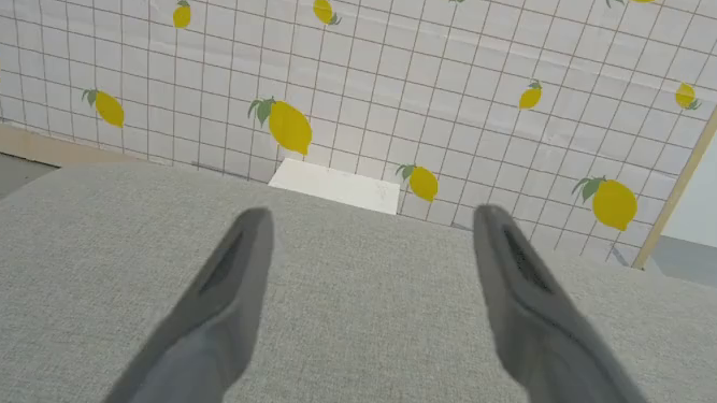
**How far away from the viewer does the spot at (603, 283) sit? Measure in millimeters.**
417 millimeters

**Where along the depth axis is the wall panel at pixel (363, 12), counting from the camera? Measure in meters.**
0.835 meters

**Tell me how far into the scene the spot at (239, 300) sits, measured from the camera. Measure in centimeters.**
9.0 centimeters

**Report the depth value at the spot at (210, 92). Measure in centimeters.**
93.5 centimeters

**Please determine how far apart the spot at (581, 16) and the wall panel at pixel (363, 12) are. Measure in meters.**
0.334 meters

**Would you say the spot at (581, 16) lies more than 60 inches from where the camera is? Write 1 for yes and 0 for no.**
0

